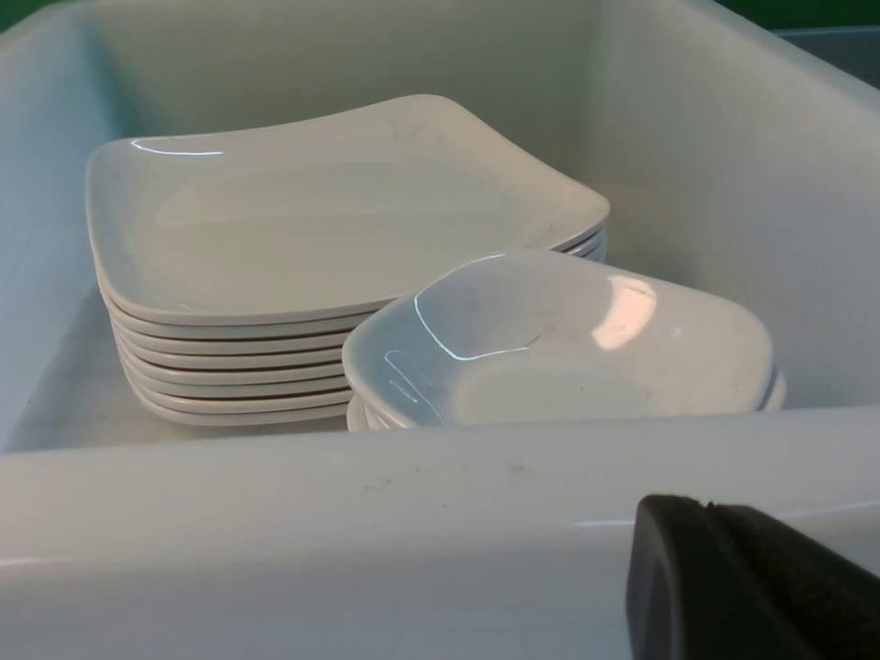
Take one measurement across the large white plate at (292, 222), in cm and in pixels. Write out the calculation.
Real size: about 22.8 cm
Opposite edges: (93, 249), (568, 177)
Size in pixels = sqrt((568 - 93)^2 + (249 - 177)^2) = 480 px
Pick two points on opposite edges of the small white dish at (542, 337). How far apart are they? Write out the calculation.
Real size: about 12.8 cm
Opposite edges: (345, 344), (763, 327)
Size in pixels = sqrt((763 - 345)^2 + (344 - 327)^2) = 418 px
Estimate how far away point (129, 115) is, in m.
0.563
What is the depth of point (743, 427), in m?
0.147
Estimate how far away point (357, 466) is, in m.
0.138
